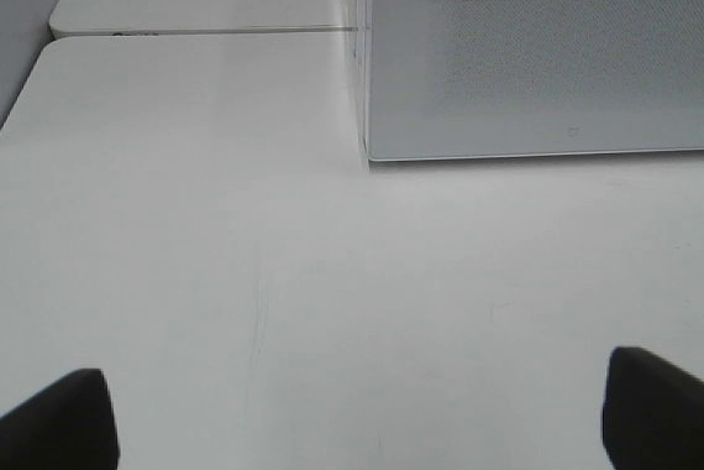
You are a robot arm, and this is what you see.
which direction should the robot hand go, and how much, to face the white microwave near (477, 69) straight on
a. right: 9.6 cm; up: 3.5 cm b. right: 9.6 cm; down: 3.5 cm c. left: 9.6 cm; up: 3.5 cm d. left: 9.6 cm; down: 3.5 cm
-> a
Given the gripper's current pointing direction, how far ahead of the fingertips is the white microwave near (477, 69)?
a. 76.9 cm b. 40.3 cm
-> b
